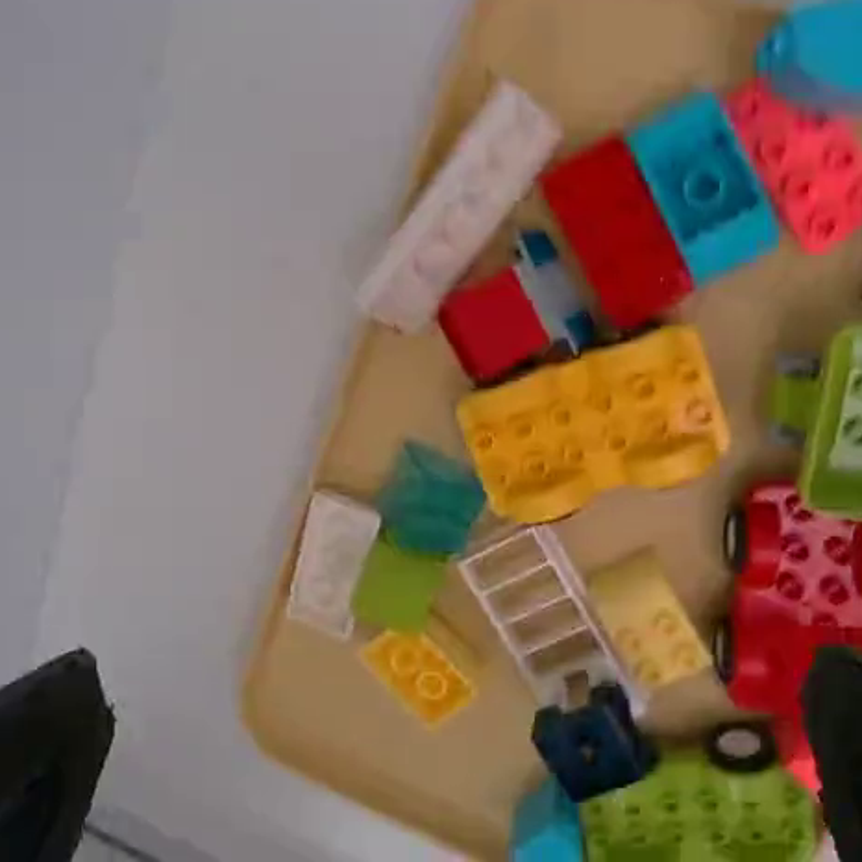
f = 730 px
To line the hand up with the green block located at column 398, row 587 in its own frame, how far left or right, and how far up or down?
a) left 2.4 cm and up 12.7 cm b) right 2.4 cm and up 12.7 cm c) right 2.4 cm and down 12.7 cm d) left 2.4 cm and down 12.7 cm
d)

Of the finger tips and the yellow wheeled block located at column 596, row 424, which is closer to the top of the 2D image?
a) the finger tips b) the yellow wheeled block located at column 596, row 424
b)

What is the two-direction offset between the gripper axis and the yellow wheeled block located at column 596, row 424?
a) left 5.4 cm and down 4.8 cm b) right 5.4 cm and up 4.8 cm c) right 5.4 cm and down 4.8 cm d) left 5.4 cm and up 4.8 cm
c)

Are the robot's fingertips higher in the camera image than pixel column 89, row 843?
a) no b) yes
b)

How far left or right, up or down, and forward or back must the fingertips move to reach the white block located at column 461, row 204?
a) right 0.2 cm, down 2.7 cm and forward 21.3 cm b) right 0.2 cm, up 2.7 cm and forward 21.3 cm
b)

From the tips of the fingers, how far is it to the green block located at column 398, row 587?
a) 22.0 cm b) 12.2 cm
a)

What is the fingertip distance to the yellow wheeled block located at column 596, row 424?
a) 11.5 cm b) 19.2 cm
b)

